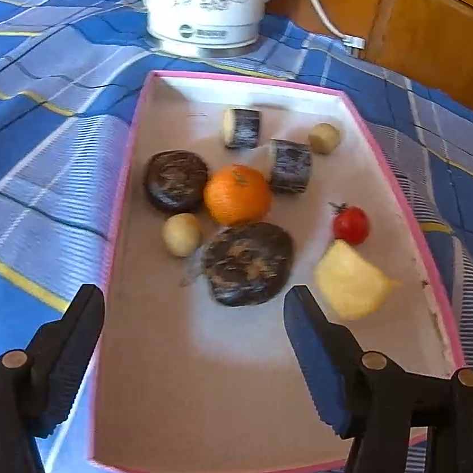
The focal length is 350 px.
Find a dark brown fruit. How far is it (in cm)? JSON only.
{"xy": [247, 262], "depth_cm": 16.9}
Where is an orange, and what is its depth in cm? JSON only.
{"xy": [238, 193], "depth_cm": 19.7}
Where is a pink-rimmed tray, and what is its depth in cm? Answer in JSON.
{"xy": [200, 387], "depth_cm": 14.9}
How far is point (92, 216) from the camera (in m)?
0.210
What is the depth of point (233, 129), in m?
0.253
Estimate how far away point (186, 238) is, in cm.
19.1
